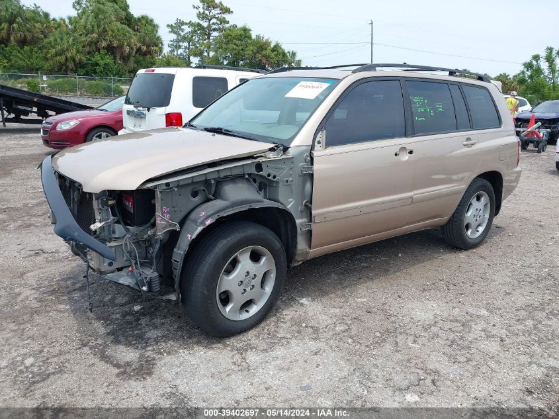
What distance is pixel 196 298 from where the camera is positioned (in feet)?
10.5

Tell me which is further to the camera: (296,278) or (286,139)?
(296,278)

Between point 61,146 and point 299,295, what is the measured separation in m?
8.29

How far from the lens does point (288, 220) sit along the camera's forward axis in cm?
373

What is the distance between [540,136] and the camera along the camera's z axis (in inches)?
543

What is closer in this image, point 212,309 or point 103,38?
point 212,309

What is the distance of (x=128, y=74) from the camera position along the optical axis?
137 ft

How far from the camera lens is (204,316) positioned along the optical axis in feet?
10.6

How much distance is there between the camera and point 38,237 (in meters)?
5.50

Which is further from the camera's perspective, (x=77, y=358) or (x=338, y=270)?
(x=338, y=270)

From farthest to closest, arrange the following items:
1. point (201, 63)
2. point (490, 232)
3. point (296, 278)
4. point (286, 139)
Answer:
point (201, 63) → point (490, 232) → point (296, 278) → point (286, 139)

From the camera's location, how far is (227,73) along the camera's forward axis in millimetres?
8906

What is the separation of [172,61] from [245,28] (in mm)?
8691

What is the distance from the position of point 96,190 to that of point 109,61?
133ft

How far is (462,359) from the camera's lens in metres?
3.29

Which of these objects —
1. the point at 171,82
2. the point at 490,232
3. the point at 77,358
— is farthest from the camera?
the point at 171,82

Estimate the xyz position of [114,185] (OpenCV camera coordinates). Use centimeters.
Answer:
(-101, -15, 295)

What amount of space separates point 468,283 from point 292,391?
239 cm

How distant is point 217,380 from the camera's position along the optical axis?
117 inches

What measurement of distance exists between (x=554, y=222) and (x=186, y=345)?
5581mm

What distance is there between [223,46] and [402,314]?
4621 cm

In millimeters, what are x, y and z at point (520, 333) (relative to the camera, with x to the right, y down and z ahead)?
(1824, 937, 3646)

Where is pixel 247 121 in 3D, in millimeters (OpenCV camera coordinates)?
(-285, -774, 4234)
